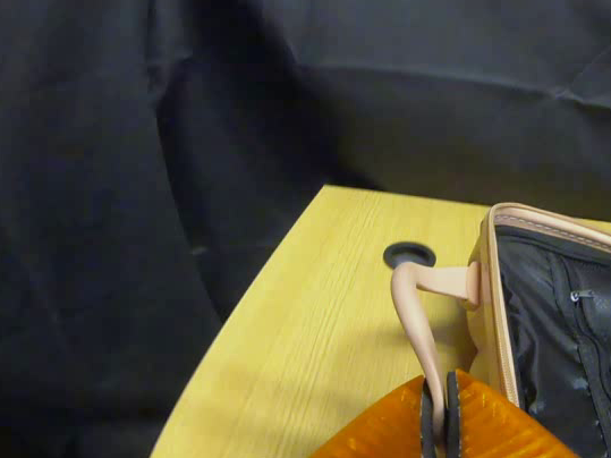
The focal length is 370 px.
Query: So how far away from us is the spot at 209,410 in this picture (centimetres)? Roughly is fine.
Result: 20
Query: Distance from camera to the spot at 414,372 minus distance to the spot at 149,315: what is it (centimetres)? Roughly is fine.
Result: -36
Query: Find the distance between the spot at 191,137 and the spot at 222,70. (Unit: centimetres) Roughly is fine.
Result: 12
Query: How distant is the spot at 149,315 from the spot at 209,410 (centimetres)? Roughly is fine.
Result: 43
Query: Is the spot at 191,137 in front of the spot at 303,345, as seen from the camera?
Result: no
